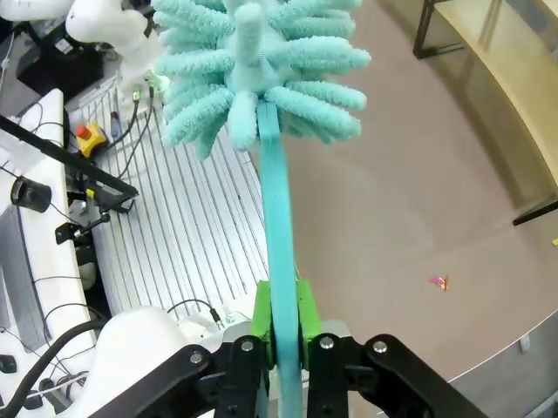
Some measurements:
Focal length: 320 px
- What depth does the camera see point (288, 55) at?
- 4.0 in
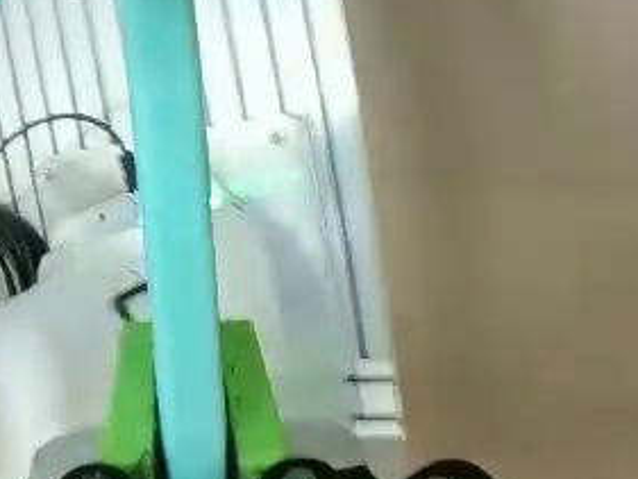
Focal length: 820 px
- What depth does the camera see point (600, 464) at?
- 14.9 in
